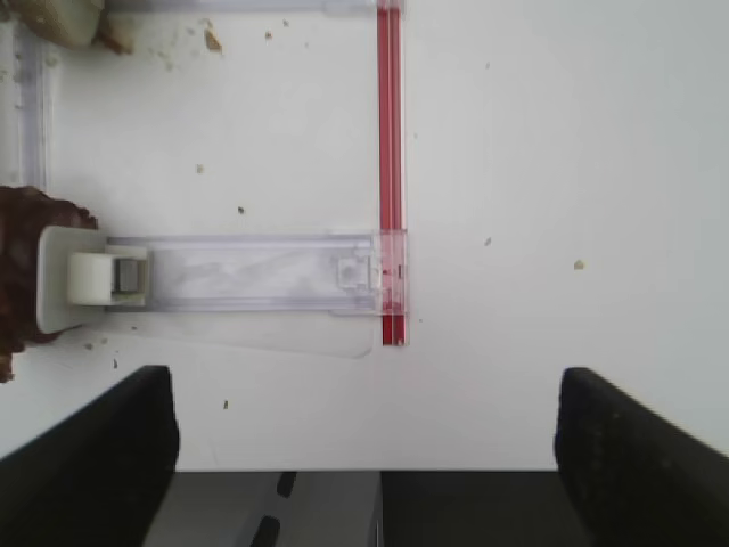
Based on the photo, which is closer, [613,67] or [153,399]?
[153,399]

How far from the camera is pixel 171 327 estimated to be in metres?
0.258

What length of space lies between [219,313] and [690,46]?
24.6 centimetres

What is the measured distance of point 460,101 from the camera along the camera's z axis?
254 millimetres

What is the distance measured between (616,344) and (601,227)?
0.054 meters

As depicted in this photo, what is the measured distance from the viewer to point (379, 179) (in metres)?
0.255

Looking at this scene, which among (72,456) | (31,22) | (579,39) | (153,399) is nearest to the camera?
(72,456)

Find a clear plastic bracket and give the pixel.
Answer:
(246,274)

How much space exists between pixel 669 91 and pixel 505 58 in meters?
0.075

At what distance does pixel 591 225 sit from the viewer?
10.04 inches

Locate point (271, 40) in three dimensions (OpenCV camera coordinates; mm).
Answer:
(-44, -98, 254)

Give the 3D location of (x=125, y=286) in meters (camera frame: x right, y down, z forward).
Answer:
(-0.101, 0.013, 0.233)

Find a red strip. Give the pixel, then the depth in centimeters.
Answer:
[391,172], 25.5 centimeters

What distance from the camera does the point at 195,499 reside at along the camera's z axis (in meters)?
0.286

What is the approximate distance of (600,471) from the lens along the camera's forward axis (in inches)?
3.93

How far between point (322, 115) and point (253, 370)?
122mm

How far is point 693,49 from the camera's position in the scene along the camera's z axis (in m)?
0.252

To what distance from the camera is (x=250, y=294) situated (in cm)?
25.7
